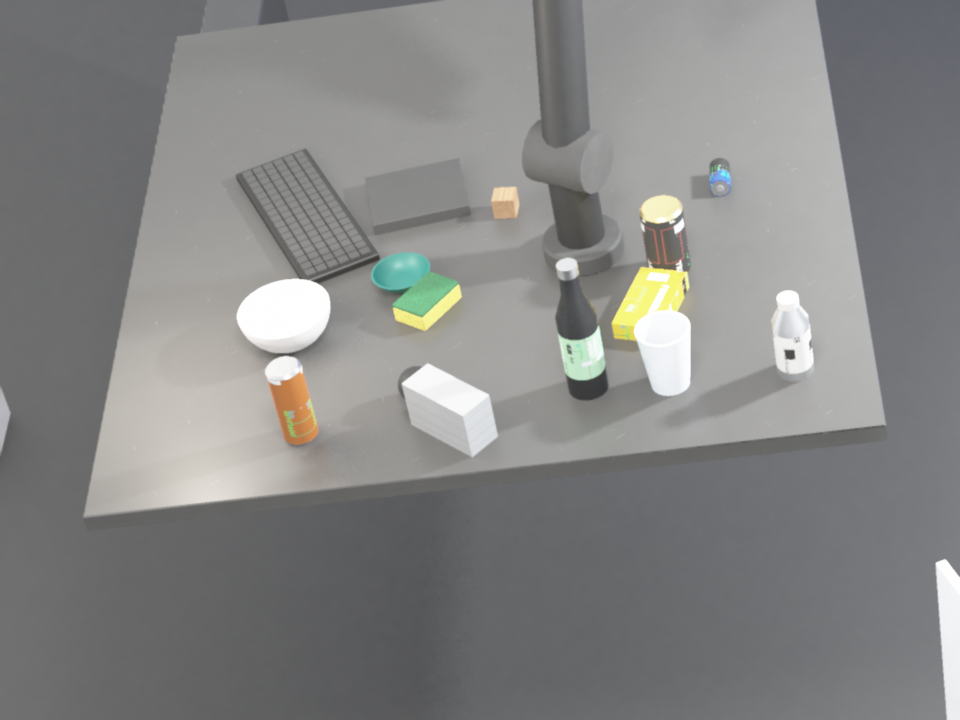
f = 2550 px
How far into the scene is the bottle at pixel (579, 336), counting from the camera?
Answer: The bottle at pixel (579, 336) lies at roughly 366 cm from the camera.
Tell me the width of the bottle at pixel (579, 336) in the real world.
Answer: The bottle at pixel (579, 336) measures 6 cm across.
real length of the block at pixel (450, 410)?
Answer: At full length, the block at pixel (450, 410) measures close to 16 cm.
